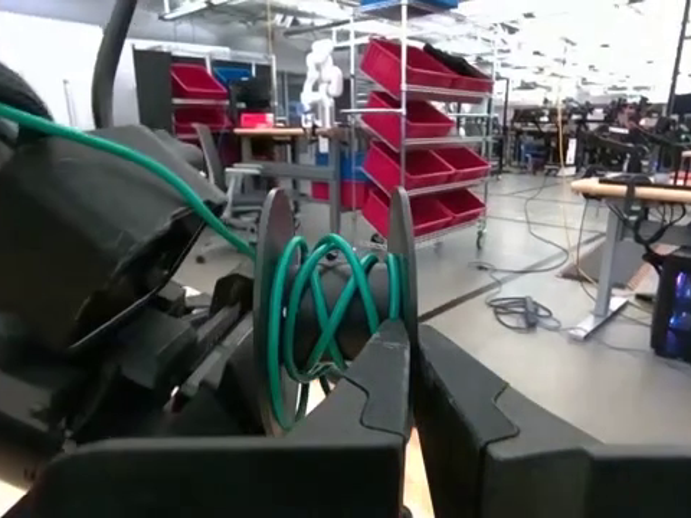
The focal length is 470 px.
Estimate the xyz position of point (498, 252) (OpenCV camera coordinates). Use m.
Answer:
(1.266, -0.054, 3.771)

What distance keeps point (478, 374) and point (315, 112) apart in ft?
11.602

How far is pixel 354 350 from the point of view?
0.379ft

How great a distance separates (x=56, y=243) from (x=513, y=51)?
593.7 centimetres

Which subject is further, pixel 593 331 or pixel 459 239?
pixel 459 239

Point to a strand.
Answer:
(131, 154)

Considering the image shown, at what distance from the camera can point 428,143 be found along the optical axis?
3145 mm

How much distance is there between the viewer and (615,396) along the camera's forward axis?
177.7 cm

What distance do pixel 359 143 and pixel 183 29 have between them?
298.4 centimetres

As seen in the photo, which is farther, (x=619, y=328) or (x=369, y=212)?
(x=369, y=212)

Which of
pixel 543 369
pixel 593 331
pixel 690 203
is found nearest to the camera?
pixel 690 203

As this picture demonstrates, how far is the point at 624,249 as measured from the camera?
262.7 cm

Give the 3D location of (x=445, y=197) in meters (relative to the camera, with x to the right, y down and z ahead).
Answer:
(0.790, -0.480, 3.623)

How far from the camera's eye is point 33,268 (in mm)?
117

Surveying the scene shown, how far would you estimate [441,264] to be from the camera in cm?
351.2

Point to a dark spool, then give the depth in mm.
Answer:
(328, 308), 114 mm

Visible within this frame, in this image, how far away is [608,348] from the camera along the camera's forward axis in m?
2.150

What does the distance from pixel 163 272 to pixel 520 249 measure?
400.6 centimetres

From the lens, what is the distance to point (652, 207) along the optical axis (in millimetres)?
2157
